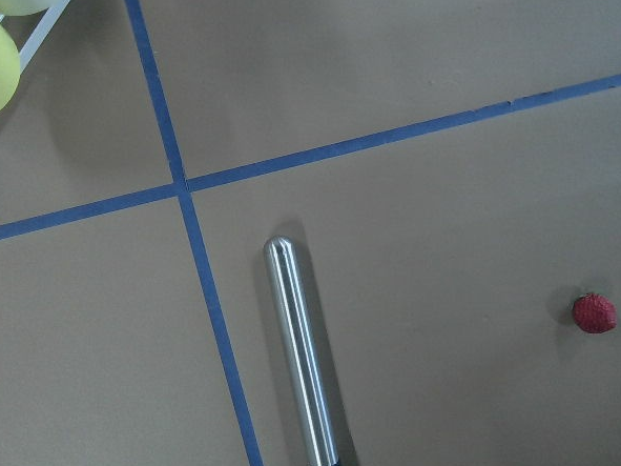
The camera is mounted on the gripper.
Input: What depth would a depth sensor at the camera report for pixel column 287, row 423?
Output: 378 mm
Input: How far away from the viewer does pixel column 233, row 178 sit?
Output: 366 mm
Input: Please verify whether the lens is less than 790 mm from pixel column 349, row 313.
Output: yes
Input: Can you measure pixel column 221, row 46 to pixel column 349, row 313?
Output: 223 mm
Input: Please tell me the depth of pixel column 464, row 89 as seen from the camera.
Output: 382 mm
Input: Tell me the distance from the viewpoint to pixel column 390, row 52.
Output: 375 mm
